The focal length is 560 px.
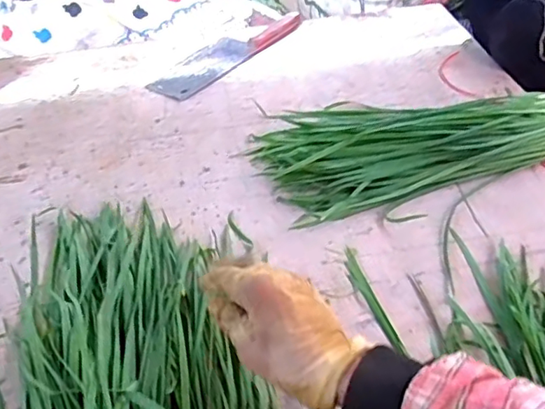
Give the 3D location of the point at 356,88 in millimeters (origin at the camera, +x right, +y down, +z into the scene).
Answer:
(122, -168, 805)

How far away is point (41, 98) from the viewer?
0.827 m

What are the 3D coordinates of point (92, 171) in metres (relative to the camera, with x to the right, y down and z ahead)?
(-0.222, -0.040, 0.690)

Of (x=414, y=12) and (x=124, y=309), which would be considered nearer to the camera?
(x=124, y=309)

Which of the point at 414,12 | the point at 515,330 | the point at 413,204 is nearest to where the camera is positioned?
the point at 515,330

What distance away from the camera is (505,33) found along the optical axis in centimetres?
79.8

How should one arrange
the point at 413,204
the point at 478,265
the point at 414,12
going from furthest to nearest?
the point at 414,12 > the point at 413,204 > the point at 478,265

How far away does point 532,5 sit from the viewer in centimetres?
76.2

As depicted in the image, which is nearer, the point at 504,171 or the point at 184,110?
the point at 504,171

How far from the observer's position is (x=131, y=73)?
869 millimetres

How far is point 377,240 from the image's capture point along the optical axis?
0.583m

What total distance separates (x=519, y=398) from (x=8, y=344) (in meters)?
0.427

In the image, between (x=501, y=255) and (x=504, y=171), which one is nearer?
(x=501, y=255)

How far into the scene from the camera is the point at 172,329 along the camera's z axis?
482 millimetres

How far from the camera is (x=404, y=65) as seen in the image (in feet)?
2.735

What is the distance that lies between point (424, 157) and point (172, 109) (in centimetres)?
35.7

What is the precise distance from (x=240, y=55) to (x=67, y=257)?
454mm

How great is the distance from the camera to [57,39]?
1.323 metres

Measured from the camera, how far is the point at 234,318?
1.299 feet

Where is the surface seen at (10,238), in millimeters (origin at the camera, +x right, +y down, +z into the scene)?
(-284, 37, 609)

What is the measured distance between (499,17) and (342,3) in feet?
1.530

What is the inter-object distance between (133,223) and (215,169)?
0.416 feet

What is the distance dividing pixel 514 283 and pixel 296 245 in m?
0.215
